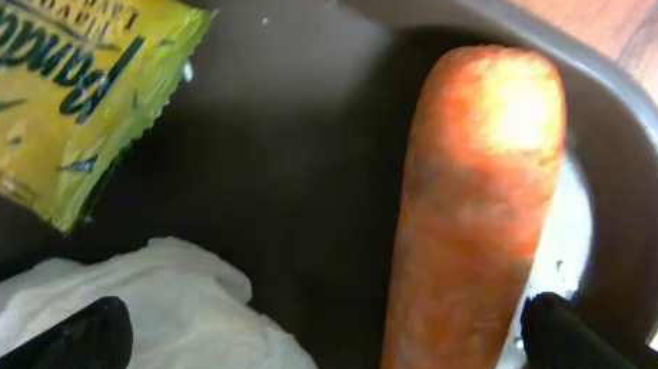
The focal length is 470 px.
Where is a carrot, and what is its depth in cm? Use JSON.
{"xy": [485, 148], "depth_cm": 8.2}
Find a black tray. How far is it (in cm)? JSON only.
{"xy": [259, 175], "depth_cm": 11.5}
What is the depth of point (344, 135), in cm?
11.1
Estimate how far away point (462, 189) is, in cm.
8.5
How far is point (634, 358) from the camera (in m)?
0.066
